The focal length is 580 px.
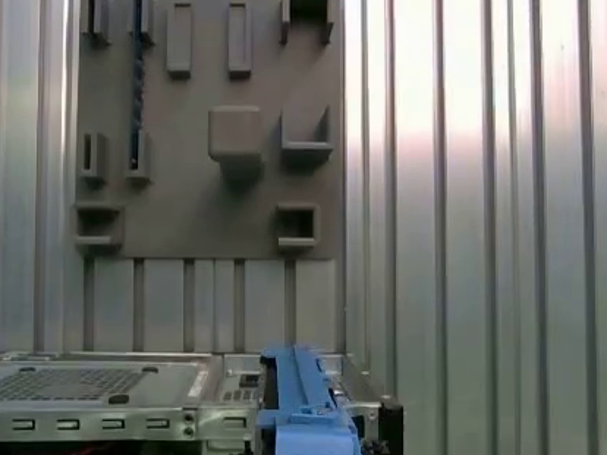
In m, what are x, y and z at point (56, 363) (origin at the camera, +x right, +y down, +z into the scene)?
(-0.169, 0.093, 0.385)

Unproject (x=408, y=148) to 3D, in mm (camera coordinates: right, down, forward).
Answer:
(82, -62, 463)

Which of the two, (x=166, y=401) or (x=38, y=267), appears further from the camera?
(x=38, y=267)

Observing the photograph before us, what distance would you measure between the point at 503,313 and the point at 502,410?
2.97 inches

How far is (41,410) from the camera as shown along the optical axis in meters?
0.275

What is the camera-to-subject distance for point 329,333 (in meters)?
0.452

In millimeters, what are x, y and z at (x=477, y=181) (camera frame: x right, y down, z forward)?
(136, -36, 465)

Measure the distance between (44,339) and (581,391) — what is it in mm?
421

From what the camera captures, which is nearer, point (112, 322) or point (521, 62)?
point (112, 322)

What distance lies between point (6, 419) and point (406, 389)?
29.1 cm

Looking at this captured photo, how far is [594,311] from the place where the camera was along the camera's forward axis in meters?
0.465

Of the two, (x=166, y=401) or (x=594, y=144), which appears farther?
(x=594, y=144)

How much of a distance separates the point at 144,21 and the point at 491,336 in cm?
35.8

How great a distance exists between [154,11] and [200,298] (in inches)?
8.86

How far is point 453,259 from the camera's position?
0.461m

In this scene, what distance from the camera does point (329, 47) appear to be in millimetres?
457

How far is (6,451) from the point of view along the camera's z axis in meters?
0.281

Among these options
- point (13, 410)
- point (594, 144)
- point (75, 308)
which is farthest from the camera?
point (594, 144)

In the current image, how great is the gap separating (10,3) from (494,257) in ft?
1.420

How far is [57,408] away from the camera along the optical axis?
278 mm

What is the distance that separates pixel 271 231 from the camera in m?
0.449

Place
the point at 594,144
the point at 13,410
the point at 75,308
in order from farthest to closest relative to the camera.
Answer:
the point at 594,144 > the point at 75,308 > the point at 13,410

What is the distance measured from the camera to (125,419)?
10.97 inches
